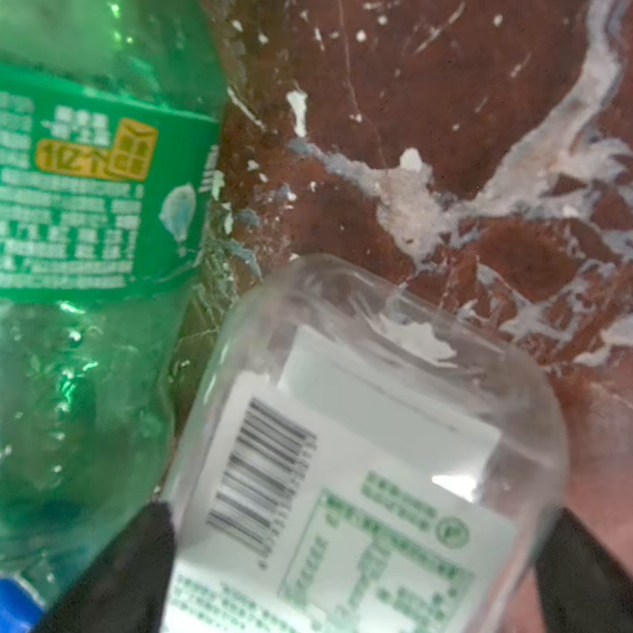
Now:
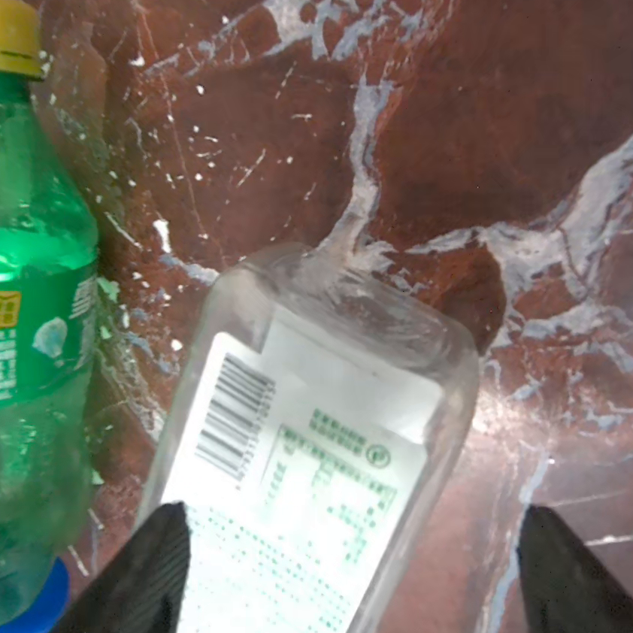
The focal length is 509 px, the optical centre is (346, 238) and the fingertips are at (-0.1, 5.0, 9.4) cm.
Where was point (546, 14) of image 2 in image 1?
out of view
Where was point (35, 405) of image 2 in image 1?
[148, 306]
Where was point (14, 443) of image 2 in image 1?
[114, 357]
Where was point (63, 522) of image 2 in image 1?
[138, 485]
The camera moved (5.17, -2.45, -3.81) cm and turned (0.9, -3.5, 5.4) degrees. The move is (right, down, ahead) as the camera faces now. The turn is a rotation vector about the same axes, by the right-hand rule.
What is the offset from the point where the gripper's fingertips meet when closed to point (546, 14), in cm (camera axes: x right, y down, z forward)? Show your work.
Same point in image 1: out of view, so can't triangulate
Depth by eye ≈ 12.4 cm
Right of the camera ≈ 4.9 cm
Down from the camera ≈ -5.1 cm
From the fingertips = (right, down, depth) − fingertips = (4.9, -5.1, 12.4) − (-0.1, 5.0, 9.4) = (5.0, -10.1, 3.0) cm
Would closing now pinch that exact spot? no
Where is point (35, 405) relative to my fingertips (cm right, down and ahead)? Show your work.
Same point in image 1: (148, 306)
Lens distortion: small
Without the rotation = (148, 306) rotated by (-0.9, 3.5, -5.4) degrees = (190, 329)
Parallax in x = 190 − 35 = 155 px
Pixels from centre = 190 − 346 = -156 px
Depth = (focal length × move right − pixels from centre × move ahead) ÷ parallax = (509 × 5.17 − (-156) × (-3.81)) ÷ 155 = (2631.53 − 594.36) ÷ 155 = 2037.17 ÷ 155 = 13.1 cm
Right of the camera ≈ -8.0 cm
Down from the camera ≈ 4.0 cm
From the fingertips = (right, down, depth) − fingertips = (-8.0, 4.0, 13.1) − (-0.1, 5.0, 9.4) = (-7.9, -1.0, 3.7) cm
Would closing now pinch that exact spot? no
